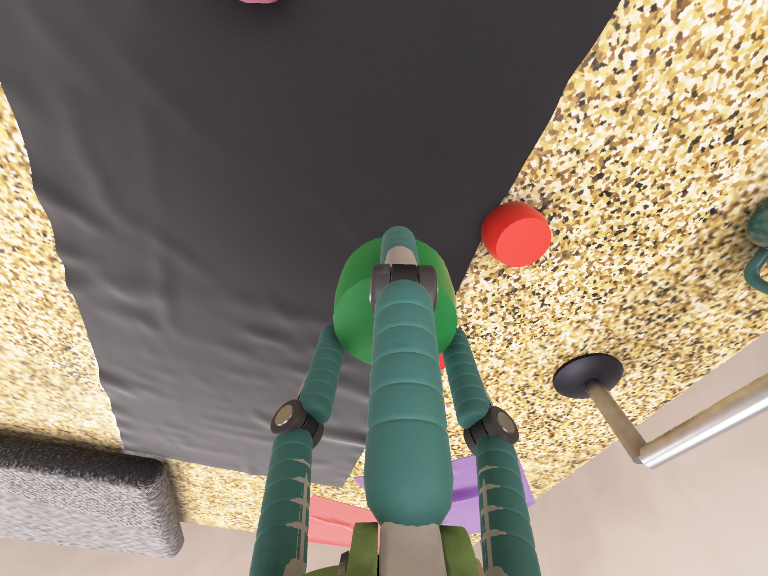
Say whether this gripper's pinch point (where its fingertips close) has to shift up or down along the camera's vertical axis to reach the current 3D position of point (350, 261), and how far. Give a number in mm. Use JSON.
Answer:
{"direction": "up", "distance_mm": 28}

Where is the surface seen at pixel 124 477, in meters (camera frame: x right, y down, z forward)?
(-0.508, 0.371, 0.556)

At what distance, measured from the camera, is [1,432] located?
0.574m

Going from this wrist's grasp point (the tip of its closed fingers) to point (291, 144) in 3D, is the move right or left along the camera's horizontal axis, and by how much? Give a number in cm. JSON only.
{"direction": "left", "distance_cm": 9.3}

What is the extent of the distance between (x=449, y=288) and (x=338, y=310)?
1.96 inches

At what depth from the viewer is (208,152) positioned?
27.6 cm

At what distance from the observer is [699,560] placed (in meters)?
1.046

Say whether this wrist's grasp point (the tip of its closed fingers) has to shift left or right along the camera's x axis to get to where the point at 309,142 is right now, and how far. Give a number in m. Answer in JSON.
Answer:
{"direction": "left", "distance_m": 0.075}

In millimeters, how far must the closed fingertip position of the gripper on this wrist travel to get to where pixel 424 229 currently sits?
201

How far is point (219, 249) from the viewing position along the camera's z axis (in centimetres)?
33.2

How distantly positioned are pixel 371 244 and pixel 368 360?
0.188 ft

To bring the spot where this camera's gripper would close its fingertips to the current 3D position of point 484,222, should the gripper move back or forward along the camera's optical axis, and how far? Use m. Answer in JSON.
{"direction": "forward", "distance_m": 0.171}

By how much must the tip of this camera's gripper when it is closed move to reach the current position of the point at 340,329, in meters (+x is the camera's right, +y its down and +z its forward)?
(-0.025, 0.004, 0.001)

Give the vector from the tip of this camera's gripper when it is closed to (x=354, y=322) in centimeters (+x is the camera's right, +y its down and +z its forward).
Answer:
(-1.8, 0.0, -0.3)

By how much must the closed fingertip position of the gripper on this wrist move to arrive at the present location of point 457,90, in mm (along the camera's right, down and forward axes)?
(58, -184, 112)

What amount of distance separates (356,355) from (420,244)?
0.063 meters

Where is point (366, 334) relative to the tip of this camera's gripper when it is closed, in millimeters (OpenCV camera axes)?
(-13, 6, 1)

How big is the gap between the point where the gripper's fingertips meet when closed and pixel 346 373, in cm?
33.9

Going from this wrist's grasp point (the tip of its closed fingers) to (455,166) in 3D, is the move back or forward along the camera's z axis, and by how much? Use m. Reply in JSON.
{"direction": "forward", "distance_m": 0.145}

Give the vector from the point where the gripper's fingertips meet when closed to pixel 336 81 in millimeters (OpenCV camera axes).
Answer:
(-46, -191, 112)
